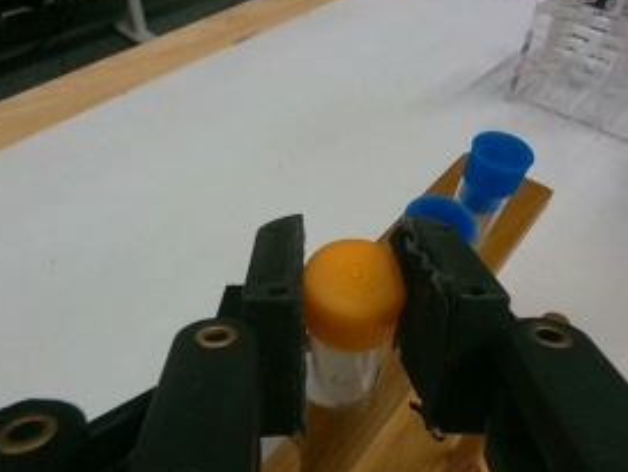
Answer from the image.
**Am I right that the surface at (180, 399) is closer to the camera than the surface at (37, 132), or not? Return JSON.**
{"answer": true}

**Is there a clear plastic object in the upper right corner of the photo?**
Yes, a clear plastic object is visible in the upper right corner.

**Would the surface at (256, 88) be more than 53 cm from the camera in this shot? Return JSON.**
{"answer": false}

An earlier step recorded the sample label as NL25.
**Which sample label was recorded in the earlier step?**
The sample label recorded in the earlier step was NL25.

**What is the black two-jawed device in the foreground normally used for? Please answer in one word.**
Gripping

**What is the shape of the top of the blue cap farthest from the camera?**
Round

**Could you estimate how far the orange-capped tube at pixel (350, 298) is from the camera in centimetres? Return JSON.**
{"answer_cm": 8.3}

